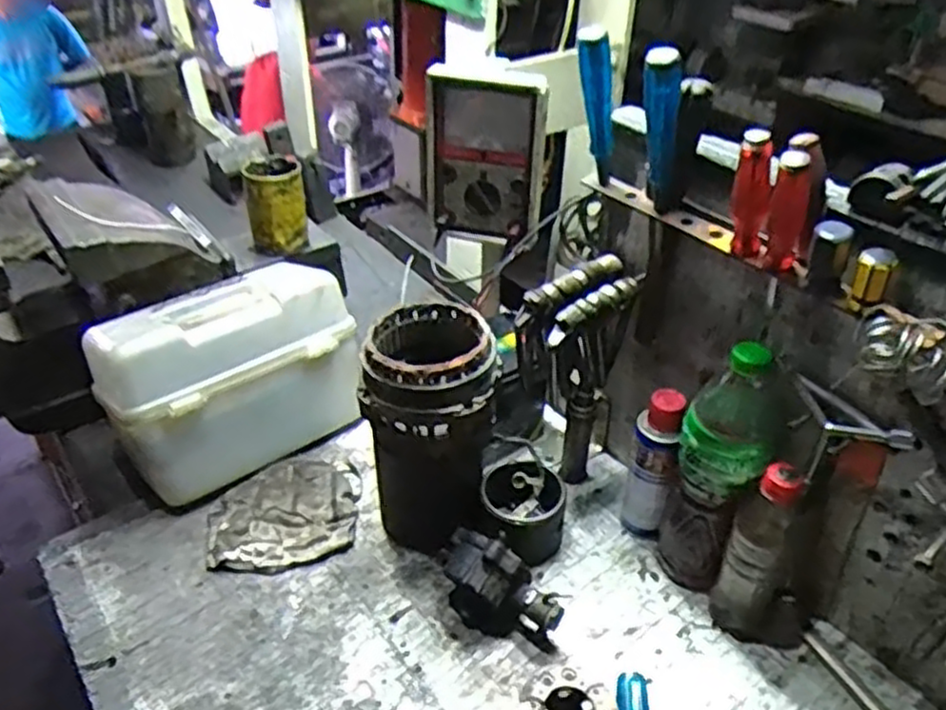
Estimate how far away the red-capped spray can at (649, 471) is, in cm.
76.5
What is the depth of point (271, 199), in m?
0.989
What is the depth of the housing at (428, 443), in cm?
76.7
